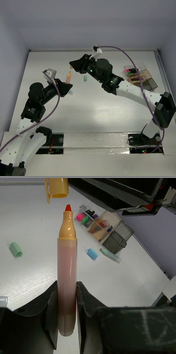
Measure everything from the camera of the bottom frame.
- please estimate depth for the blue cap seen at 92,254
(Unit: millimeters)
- about 548 mm
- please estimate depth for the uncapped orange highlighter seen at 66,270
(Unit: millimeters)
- about 104 mm
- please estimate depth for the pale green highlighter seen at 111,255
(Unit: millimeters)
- about 597 mm
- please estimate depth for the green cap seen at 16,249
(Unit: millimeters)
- about 414 mm
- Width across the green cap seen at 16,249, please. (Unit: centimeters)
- about 2.8 cm
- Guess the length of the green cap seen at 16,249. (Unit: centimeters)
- about 4.5 cm
